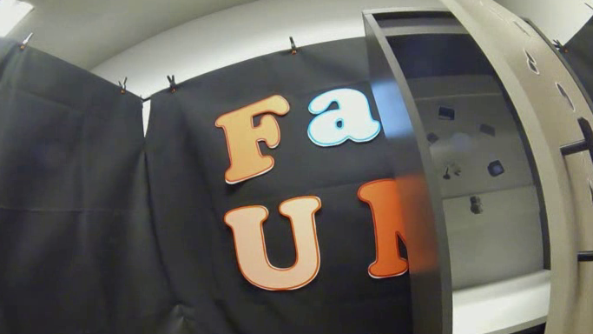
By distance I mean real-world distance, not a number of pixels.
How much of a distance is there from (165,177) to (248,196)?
1.139 ft

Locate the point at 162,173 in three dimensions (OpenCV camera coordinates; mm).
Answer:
(-494, 10, 947)

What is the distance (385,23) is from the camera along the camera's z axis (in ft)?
1.45

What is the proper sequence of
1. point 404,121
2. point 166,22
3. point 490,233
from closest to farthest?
point 404,121, point 490,233, point 166,22

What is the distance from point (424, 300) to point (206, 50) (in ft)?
6.82

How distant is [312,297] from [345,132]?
570 mm

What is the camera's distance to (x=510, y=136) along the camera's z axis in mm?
576

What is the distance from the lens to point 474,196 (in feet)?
1.85

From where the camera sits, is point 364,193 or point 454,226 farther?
point 364,193

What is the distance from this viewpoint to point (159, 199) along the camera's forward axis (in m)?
0.91

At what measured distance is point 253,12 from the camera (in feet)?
5.70

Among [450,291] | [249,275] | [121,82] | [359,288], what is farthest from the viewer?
[121,82]

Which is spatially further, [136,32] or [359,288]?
[136,32]

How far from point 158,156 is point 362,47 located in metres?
0.91

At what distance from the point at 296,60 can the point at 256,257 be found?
83.3 cm

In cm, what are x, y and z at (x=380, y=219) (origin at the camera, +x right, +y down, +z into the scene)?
(23.1, 15.7, 72.0)

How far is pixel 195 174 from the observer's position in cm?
94.7

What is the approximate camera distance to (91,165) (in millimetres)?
728

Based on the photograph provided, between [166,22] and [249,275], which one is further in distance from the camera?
[166,22]

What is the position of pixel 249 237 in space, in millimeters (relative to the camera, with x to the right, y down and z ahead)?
(-145, 241, 817)

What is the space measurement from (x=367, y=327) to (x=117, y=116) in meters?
1.23

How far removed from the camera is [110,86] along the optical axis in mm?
939

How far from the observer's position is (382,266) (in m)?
0.69
